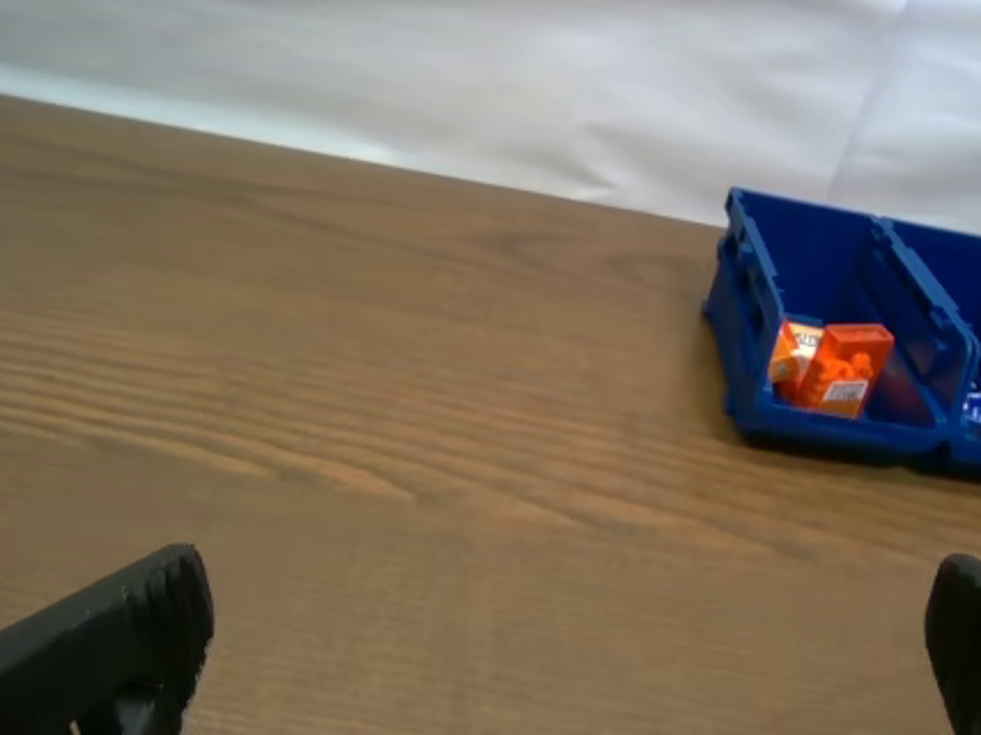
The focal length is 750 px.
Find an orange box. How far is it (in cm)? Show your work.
Pixel: (842, 375)
Edge pixels: (825, 413), (864, 324)
Size in the image = sqrt((864 - 825)^2 + (413 - 324)^2) = 97 px
Real size: about 5.0 cm
Depth = focal length * real size / size in the image = 750 * 5.0 / 97 = 38.7 cm
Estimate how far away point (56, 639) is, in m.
0.07
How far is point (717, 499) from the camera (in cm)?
35.6
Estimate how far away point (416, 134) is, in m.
0.59
